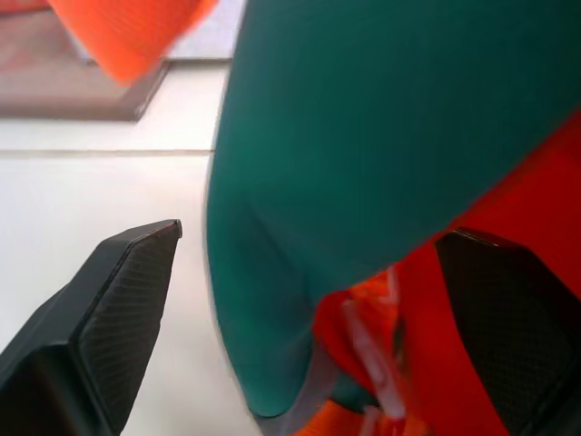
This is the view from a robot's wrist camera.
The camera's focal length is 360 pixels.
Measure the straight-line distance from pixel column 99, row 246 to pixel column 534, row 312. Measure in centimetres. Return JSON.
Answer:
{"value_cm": 8.8}
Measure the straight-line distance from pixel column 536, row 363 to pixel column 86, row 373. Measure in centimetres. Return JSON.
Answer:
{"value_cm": 7.7}
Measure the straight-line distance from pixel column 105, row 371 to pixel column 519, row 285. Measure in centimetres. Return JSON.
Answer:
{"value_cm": 7.7}
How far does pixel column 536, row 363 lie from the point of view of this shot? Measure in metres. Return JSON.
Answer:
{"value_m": 0.063}
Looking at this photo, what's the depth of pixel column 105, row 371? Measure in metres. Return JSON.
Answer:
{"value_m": 0.061}
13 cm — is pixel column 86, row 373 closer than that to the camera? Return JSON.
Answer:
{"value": true}
